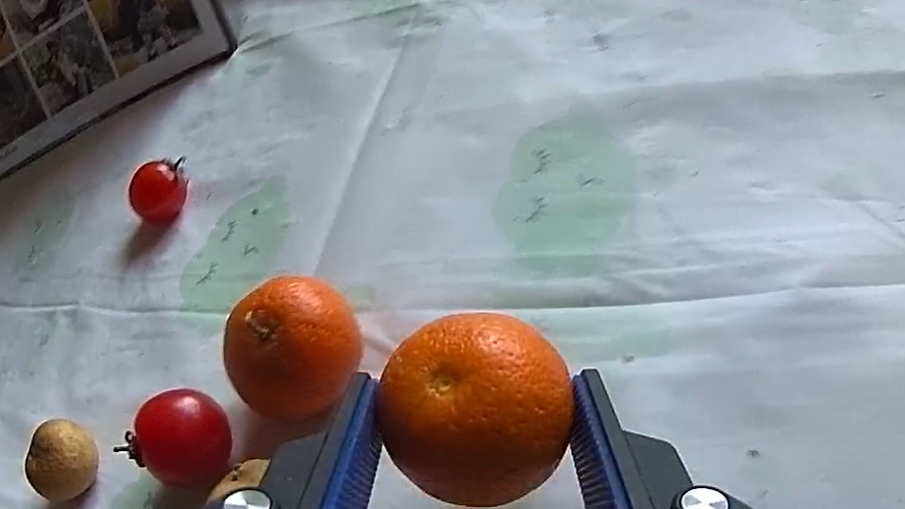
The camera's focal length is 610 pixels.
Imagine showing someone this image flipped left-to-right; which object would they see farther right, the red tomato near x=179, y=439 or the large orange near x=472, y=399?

the red tomato

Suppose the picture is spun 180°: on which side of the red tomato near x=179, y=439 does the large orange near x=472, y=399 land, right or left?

left

